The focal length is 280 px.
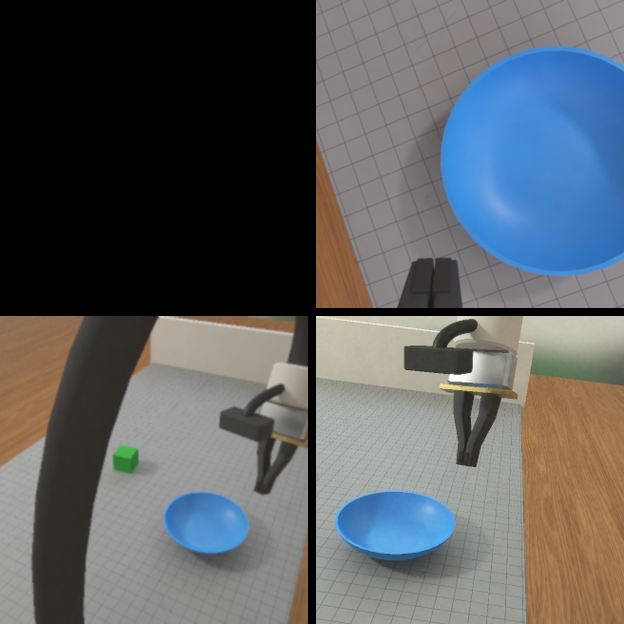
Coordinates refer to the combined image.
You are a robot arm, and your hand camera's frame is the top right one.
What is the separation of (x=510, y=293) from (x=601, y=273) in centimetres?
6.5

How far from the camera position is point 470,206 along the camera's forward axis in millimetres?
188

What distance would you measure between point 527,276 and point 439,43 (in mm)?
184

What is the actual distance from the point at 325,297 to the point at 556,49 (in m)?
1.051

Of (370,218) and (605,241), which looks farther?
(370,218)

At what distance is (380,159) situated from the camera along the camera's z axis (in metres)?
0.216

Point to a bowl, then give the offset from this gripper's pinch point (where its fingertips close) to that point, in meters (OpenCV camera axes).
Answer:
(557,161), offset (0.075, -0.045, 0.093)

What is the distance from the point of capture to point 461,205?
18.3 cm

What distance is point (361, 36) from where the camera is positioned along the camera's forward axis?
22.4cm

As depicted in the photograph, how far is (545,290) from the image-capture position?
200 mm

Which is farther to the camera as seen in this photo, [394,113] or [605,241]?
[394,113]

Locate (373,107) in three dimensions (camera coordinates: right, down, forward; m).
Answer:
(-0.075, -0.036, 0.219)

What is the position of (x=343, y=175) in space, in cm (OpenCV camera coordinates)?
(-9.8, 1.7, 21.8)

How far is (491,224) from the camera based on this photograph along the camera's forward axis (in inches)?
7.43

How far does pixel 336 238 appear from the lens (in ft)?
3.036

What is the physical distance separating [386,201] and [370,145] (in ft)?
0.147

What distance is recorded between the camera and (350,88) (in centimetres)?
22.2
